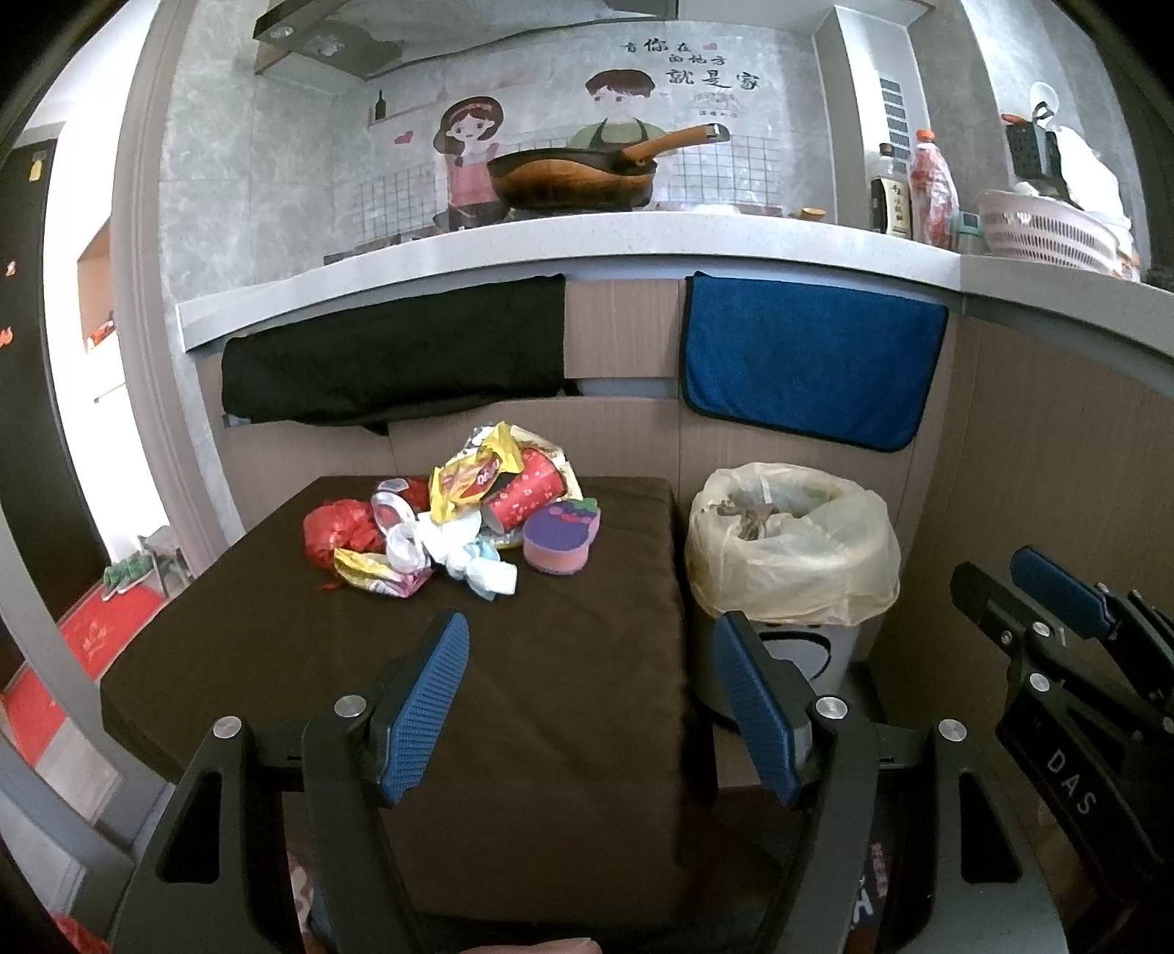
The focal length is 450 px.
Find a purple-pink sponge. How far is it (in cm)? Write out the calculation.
Location: (560, 539)
Opposite edges: (522, 537), (595, 537)
Apparent size = 595 - 522 = 73 px
Real size ≈ 7.1 cm
Depth = focal length · real size / apparent size = 450 · 7.1 / 73 = 43.8 cm
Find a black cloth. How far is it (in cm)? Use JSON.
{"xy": [396, 360], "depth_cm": 57.0}
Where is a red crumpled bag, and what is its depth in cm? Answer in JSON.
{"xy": [338, 529], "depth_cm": 42.2}
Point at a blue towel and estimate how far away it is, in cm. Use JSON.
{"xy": [807, 360], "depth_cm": 50.8}
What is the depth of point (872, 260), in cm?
41.7
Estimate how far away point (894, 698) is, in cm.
60.4
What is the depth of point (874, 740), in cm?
6.1
